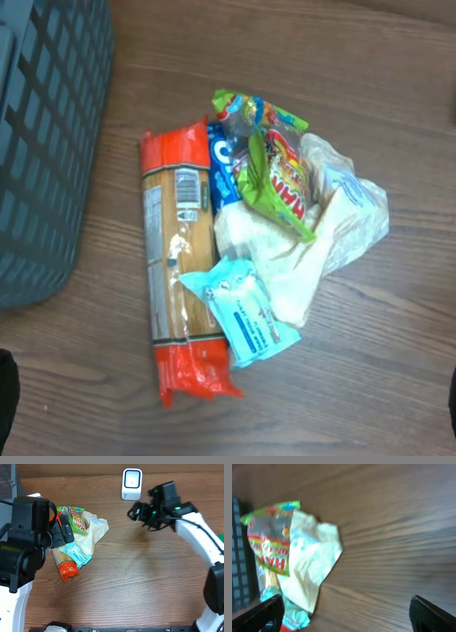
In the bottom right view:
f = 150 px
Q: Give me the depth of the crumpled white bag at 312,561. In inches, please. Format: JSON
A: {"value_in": 10.9}
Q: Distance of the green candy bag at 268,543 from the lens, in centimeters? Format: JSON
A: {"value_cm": 29.1}
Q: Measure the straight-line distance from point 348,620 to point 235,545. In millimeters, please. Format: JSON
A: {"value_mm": 381}
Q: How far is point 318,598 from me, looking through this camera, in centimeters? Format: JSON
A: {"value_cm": 32.4}
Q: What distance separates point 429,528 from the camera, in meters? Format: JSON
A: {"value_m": 0.190}
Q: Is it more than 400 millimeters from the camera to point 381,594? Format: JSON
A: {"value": false}
